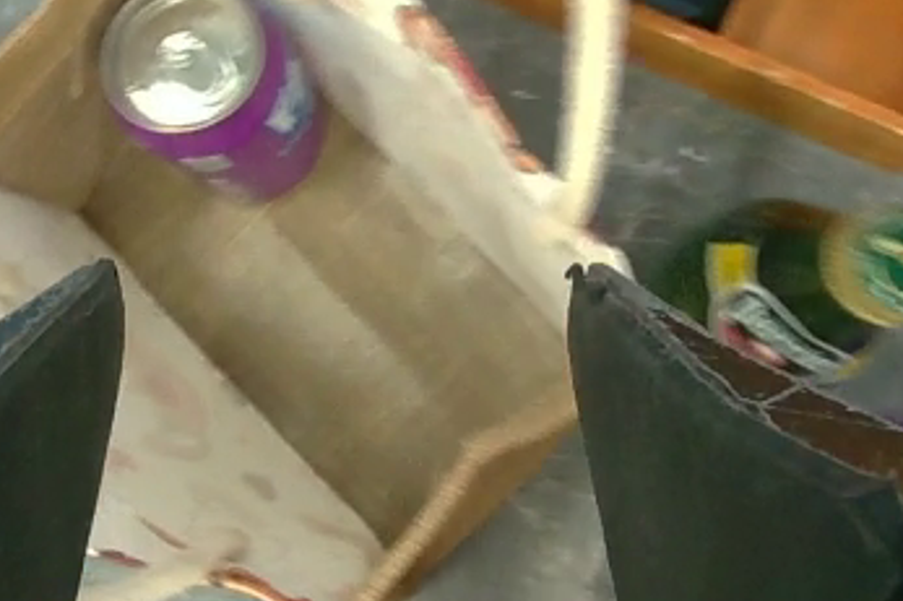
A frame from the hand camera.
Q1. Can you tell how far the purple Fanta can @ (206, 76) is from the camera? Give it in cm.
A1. 33.5

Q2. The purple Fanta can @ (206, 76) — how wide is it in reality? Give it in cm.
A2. 6.0

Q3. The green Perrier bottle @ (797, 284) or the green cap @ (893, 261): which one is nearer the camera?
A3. green cap

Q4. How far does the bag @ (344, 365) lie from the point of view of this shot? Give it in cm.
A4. 42.2

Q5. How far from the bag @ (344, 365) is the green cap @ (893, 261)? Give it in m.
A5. 0.238

